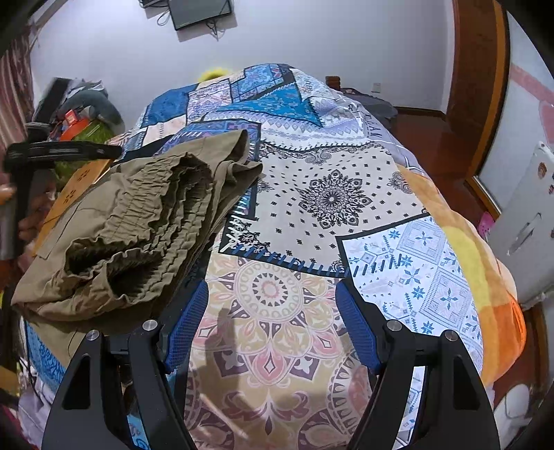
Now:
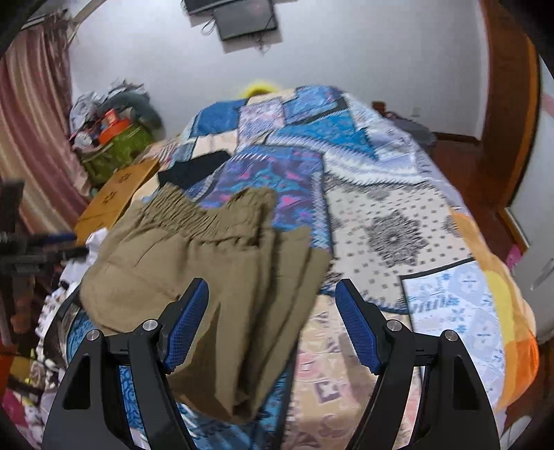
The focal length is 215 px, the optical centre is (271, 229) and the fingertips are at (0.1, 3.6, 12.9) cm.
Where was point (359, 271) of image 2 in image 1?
[285, 232]
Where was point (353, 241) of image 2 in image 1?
[281, 203]
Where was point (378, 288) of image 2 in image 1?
[309, 250]
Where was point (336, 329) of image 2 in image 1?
[244, 291]
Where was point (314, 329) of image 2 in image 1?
[217, 291]
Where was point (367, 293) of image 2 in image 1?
[291, 254]
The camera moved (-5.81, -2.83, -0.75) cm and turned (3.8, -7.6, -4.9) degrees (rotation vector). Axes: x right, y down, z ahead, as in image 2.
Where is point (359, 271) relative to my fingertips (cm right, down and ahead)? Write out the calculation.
Match in image 1: (285, 232)
Lens distortion: too large to triangulate
Depth ≈ 22.1 cm
Right of the camera ≈ 9.8 cm
Down from the camera ≈ 4.6 cm
Offset = (right, down, depth) − fingertips = (9.8, 4.6, 22.1) − (0.1, 3.6, 12.9) = (9.7, 1.0, 9.2) cm
Would the fingertips close on that exact spot? no
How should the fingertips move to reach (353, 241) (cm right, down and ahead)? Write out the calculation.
Match in image 1: (281, 203)
Lens distortion: too large to triangulate
Depth ≈ 26.0 cm
Right of the camera ≈ 10.5 cm
Down from the camera ≈ 1.5 cm
Offset = (right, down, depth) − fingertips = (10.5, 1.5, 26.0) − (0.1, 3.6, 12.9) = (10.4, -2.1, 13.1) cm
Would the fingertips close on that exact spot? no
